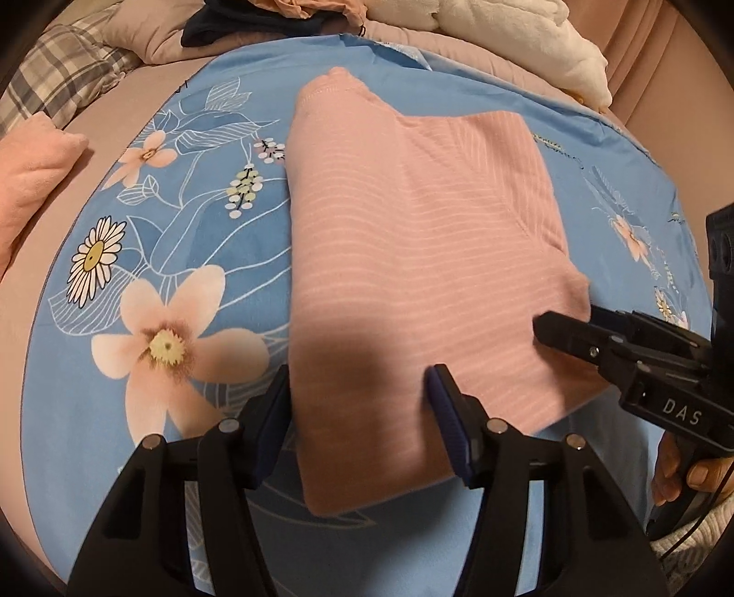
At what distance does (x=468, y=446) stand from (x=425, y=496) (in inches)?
2.29

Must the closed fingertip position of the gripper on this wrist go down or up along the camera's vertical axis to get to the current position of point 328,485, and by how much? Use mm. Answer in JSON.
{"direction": "down", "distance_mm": 27}

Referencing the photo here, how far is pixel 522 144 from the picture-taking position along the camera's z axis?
161 mm

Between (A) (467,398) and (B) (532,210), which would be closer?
(A) (467,398)

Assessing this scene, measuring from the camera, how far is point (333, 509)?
0.257 ft

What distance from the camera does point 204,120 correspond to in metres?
0.203

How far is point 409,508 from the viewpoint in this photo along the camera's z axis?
0.324ft

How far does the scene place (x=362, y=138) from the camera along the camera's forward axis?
0.141 metres

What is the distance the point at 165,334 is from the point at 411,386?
119mm

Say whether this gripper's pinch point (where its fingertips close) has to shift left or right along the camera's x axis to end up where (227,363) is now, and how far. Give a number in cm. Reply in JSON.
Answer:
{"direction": "left", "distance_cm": 6.4}

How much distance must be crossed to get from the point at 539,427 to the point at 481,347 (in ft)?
0.161

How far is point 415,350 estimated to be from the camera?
0.353ft

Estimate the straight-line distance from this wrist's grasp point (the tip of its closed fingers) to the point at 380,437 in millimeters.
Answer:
43

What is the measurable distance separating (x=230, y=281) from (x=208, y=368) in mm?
47

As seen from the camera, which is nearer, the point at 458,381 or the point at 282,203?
the point at 458,381

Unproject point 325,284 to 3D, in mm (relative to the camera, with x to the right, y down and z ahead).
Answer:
(-15, -6, 100)

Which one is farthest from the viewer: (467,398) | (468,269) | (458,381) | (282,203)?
(282,203)

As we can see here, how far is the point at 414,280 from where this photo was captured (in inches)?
4.79

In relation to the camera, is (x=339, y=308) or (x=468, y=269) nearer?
(x=339, y=308)

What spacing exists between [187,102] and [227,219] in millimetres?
224

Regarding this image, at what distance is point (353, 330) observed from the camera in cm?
9.7

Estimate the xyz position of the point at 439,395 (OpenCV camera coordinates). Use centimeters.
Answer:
(2.5, 3.3, 9.4)

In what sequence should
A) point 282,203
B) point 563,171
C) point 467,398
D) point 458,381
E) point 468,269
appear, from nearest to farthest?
point 467,398 → point 458,381 → point 468,269 → point 282,203 → point 563,171

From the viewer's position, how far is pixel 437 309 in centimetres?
12.0

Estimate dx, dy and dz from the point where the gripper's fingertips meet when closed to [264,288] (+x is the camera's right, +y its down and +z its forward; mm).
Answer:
(-52, -41, 6)

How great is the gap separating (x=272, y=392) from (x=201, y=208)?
0.135m

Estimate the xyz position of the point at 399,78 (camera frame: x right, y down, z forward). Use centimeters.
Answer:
(4.3, -30.7, 29.8)
